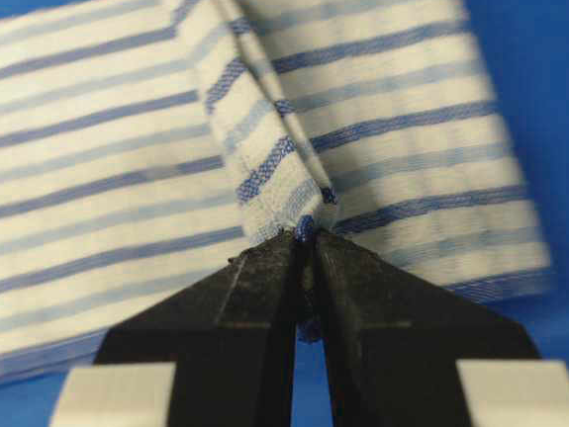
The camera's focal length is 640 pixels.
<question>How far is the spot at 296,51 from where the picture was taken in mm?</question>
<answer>approximately 233 millimetres</answer>
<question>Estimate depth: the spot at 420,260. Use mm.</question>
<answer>approximately 210 millimetres</answer>
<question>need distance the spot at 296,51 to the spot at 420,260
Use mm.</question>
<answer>approximately 87 millimetres</answer>
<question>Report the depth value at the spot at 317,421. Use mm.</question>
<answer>approximately 211 millimetres</answer>
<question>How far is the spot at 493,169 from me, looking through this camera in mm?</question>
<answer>approximately 216 millimetres</answer>
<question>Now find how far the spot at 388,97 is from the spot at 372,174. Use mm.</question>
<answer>approximately 29 millimetres</answer>
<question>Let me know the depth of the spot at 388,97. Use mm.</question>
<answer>approximately 225 millimetres</answer>
